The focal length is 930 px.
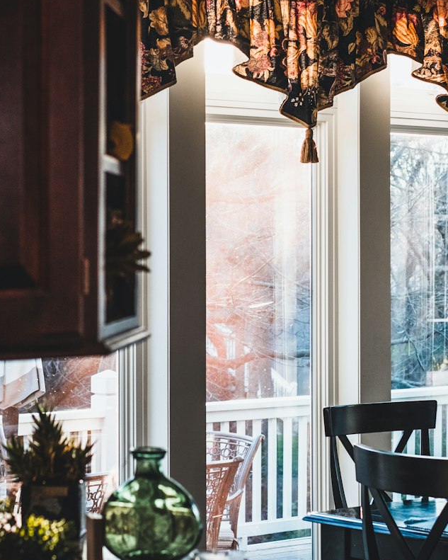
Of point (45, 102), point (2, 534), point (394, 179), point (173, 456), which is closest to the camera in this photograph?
point (45, 102)

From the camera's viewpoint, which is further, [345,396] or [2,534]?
[345,396]

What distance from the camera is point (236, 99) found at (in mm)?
3511

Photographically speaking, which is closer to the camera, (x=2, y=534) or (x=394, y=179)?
(x=2, y=534)

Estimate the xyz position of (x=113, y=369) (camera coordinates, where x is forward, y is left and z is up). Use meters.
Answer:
(3.32, 0.39, -0.32)

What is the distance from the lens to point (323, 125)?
12.2ft

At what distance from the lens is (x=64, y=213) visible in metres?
1.22

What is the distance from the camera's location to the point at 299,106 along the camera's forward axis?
11.0 ft

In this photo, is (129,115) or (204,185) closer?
(129,115)

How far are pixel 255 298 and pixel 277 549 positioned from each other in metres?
0.97

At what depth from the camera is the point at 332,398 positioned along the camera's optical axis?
371 cm

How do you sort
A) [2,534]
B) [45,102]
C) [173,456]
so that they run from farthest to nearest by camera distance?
[173,456] > [2,534] > [45,102]

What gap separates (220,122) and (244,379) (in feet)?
3.21

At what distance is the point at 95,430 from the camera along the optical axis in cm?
330

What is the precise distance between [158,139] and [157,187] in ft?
0.57

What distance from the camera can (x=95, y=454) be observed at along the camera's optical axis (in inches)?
129

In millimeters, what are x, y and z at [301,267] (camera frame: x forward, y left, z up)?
(3695, -307, 48)

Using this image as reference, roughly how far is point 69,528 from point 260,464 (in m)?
1.98

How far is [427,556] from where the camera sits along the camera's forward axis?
2436 mm

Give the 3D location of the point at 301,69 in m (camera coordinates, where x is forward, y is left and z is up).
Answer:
(3.36, -0.28, 0.76)

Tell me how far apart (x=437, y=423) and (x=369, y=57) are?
1.58 m

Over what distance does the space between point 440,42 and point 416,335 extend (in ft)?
3.91

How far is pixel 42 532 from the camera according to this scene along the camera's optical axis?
161 cm
